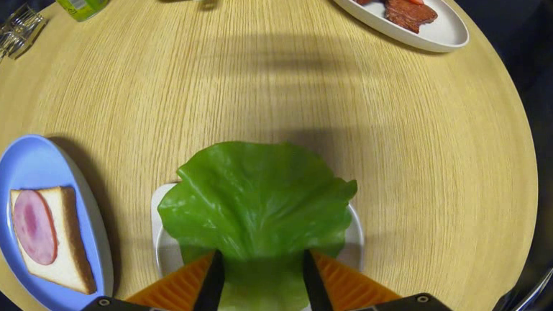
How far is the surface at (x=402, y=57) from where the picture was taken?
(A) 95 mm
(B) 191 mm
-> (B) 191 mm
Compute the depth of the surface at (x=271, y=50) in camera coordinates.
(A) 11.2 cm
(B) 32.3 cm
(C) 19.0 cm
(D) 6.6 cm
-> (C) 19.0 cm
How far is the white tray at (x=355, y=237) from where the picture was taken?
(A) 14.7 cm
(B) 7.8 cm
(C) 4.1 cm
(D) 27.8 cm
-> (A) 14.7 cm
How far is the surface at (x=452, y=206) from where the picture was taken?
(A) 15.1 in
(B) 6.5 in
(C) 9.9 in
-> (B) 6.5 in
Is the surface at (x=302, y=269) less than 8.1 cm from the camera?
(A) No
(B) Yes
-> (A) No
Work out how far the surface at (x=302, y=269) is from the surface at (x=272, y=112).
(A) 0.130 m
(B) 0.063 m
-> (A) 0.130 m
